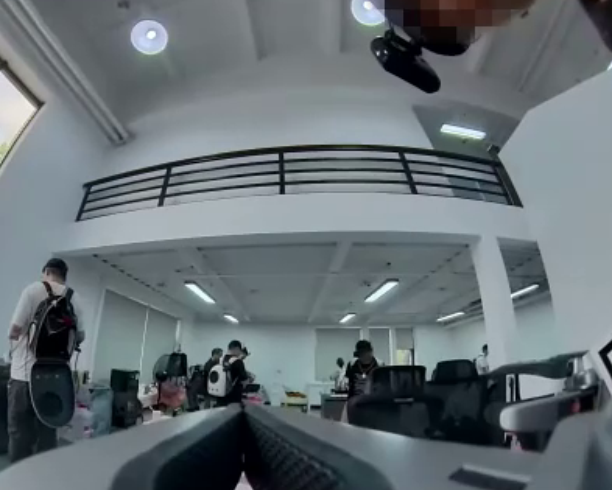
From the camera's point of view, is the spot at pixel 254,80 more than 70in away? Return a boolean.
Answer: true
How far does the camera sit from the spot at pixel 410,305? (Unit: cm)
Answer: ~567.4cm
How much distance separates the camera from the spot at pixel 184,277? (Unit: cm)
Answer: ~383.6cm
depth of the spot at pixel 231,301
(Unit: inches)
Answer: ~194.9in
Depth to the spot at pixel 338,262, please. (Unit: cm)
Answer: ~319.3cm
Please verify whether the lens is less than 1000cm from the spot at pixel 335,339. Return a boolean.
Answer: true
